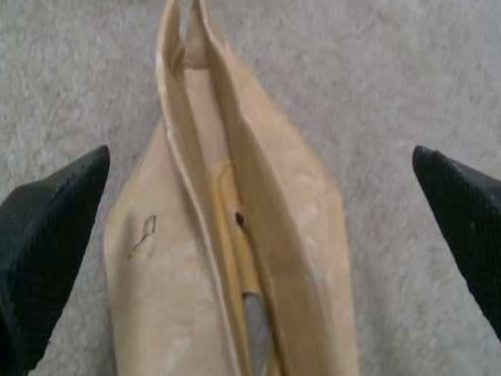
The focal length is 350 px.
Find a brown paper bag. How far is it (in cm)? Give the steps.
Position in the image: (226, 240)
Edge pixels: (122, 193), (331, 177)
Size in pixels = sqrt((331 - 122)^2 + (193 - 177)^2) = 210 px
Physical size: about 9.2 cm
Depth = focal length * physical size / size in pixels = 350 * 9.2 / 210 = 15.3 cm
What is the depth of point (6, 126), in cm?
16.0
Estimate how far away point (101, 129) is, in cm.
17.0
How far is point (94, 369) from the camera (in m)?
0.137
